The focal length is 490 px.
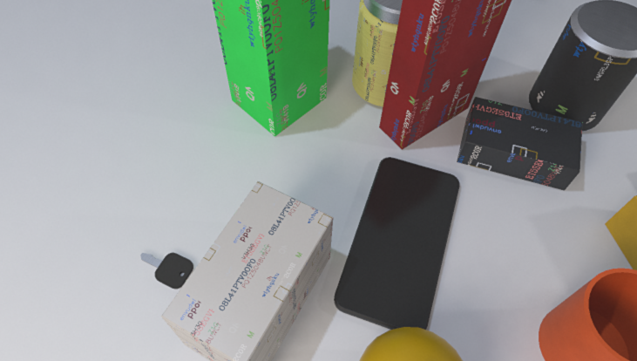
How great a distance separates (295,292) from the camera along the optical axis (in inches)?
14.20

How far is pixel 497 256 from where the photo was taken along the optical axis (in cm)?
43.8

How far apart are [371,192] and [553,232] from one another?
0.166 m

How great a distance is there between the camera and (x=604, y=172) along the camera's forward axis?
0.486 meters

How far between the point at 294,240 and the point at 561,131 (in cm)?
28.3

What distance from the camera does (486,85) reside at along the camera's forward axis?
1.792 feet

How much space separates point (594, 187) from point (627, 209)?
56 millimetres

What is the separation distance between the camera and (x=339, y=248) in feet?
1.441

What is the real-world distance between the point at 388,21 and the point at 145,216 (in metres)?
0.282

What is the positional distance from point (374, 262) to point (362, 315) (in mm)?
46

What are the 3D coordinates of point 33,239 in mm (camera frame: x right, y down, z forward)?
(-258, 53, 440)

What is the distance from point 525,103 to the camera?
20.96 inches

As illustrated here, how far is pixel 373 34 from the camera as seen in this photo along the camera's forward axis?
44.9cm

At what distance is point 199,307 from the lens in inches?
13.06

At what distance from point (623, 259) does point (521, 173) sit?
0.110m

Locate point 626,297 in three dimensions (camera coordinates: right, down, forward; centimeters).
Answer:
(22.7, 8.6, 37.4)

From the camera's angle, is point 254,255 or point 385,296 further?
point 385,296

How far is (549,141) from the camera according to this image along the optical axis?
1.519ft

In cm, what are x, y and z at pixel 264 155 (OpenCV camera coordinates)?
(-5.4, -2.5, 49.2)
